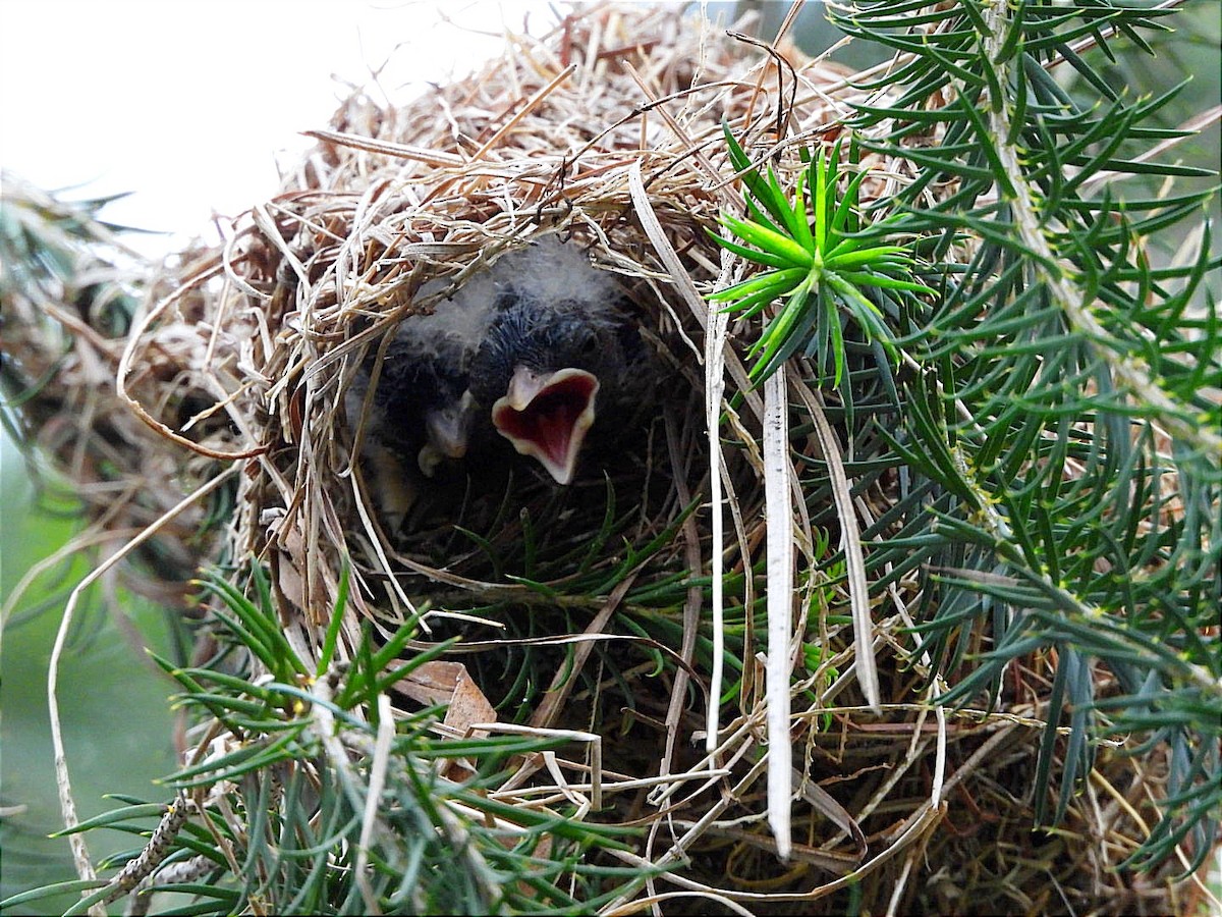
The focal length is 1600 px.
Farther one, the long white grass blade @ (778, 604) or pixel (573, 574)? That would be pixel (573, 574).
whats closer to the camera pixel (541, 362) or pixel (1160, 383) I'd say pixel (1160, 383).
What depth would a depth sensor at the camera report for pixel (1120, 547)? 9.5 in or so.
